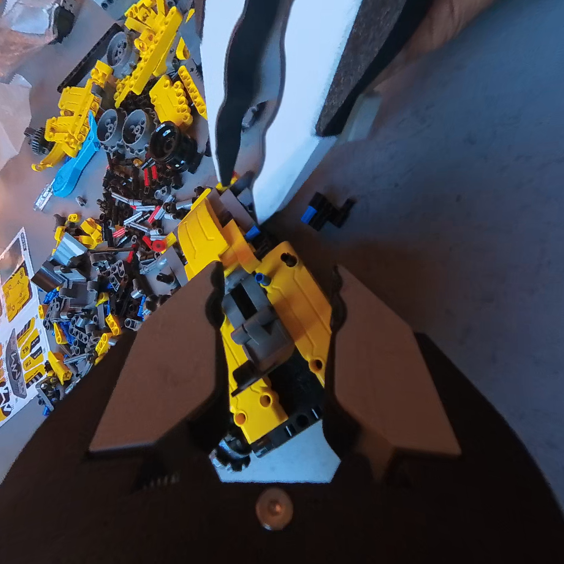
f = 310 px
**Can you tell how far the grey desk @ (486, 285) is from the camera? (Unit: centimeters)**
14.0

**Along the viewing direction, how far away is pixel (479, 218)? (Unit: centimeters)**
14.5

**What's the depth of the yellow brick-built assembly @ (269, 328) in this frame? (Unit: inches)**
5.6

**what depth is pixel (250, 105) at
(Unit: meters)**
0.152

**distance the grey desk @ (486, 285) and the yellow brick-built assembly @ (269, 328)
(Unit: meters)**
0.100

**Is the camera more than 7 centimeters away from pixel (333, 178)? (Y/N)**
Y.

